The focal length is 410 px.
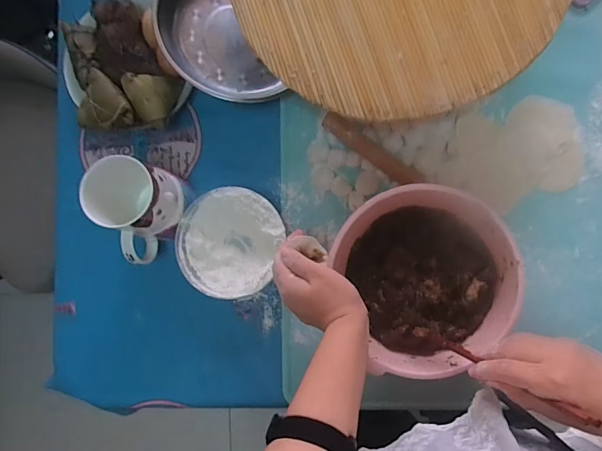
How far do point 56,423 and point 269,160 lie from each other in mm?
1390

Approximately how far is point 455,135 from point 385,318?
264mm

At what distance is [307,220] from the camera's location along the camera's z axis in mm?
581

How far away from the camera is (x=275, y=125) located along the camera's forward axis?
1.986ft

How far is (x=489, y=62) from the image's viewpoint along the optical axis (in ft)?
1.469

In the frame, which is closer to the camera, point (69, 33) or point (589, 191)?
point (589, 191)

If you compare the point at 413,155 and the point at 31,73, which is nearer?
the point at 413,155

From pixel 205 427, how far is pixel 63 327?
139.1 cm

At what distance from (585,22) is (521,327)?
1.423ft

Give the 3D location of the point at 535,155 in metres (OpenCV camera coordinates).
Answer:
(0.322, -0.096, 0.541)

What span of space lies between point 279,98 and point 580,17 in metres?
0.437

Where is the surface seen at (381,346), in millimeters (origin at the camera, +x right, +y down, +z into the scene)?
(101, 151, 499)

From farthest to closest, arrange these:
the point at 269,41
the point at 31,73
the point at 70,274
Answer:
the point at 31,73
the point at 70,274
the point at 269,41

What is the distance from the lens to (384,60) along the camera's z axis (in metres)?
0.467

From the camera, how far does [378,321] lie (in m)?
0.498

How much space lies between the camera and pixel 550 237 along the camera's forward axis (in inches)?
20.66

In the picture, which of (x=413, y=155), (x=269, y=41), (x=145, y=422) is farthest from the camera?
(x=145, y=422)

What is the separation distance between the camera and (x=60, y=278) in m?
0.619

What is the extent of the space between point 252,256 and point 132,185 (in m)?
0.171

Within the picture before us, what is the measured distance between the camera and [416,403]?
514mm

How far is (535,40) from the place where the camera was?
44.4cm

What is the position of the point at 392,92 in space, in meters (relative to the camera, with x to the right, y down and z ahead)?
(0.103, -0.147, 0.461)

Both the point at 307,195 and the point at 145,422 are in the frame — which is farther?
the point at 145,422
